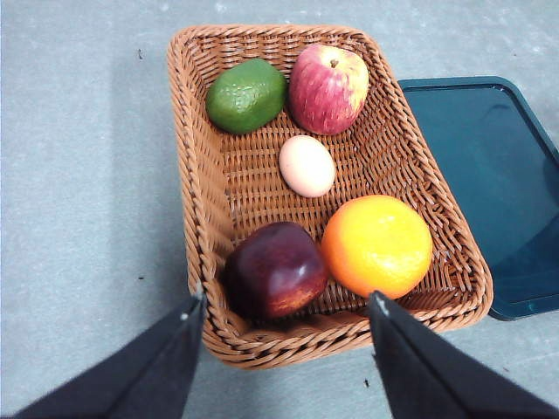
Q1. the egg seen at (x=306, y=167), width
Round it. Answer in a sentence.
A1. To fit around the egg seen at (x=306, y=167), the fingers should spread 5cm.

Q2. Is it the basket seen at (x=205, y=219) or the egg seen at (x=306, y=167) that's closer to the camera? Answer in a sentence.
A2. In this photo, of the basket seen at (x=205, y=219) and the egg seen at (x=306, y=167), the one closer to the camera is the basket.

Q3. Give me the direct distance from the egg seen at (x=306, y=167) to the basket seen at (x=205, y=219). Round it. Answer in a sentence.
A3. The distance of the egg seen at (x=306, y=167) from the basket seen at (x=205, y=219) is about 10cm.

